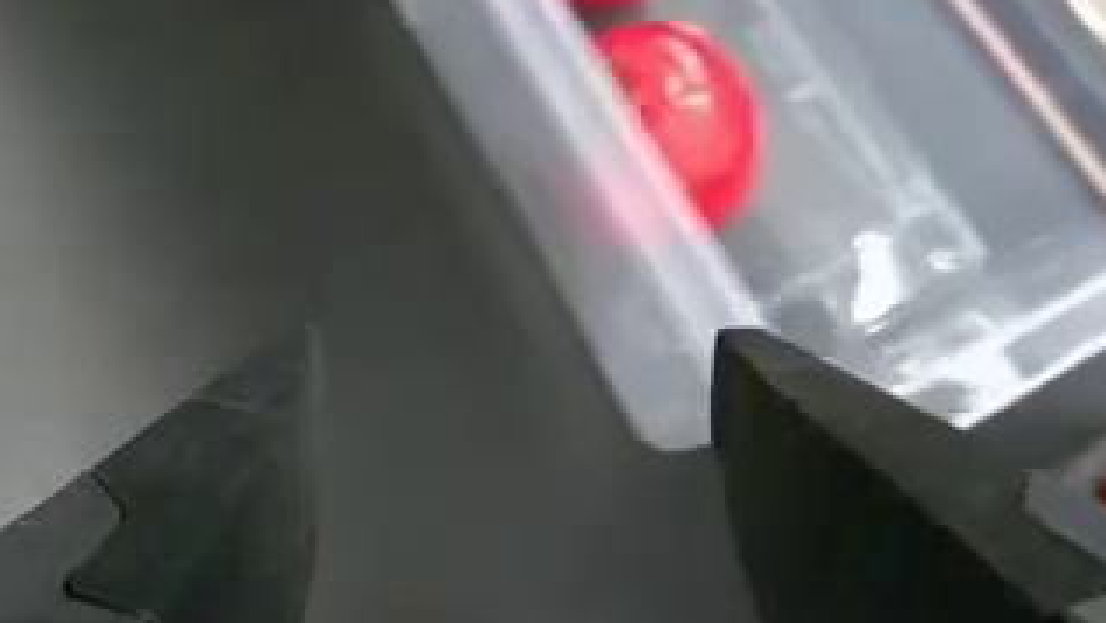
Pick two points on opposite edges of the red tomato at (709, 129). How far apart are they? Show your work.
Physical span ~ 6.0 cm
Edge pixels: (651, 21), (746, 197)
Span in the image = sqrt((746 - 651)**2 + (197 - 21)**2) = 200 px
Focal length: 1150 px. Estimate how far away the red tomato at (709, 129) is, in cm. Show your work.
Distance = focal length * physical span / span in the image = 1150 * 6.0 / 200 = 34.5 cm
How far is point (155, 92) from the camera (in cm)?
39.6
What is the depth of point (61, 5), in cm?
40.5
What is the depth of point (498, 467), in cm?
35.8
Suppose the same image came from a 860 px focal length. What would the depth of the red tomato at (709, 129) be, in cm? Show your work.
Distance = focal length * physical span / span in the image = 860 * 6.0 / 200 = 25.8 cm
